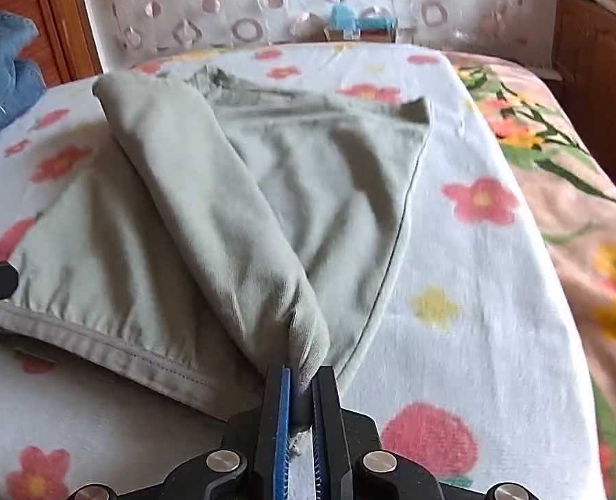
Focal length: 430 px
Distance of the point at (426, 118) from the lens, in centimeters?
It's 29.3 centimeters away.
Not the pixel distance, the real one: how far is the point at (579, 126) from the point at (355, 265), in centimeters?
That's roughly 192.7 centimeters.
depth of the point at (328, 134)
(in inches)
It's 11.2 inches away.
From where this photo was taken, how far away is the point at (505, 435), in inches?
5.1 inches.
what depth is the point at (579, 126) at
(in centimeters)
Estimated at 159.0 centimeters.
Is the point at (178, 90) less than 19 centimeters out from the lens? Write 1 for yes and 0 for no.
0
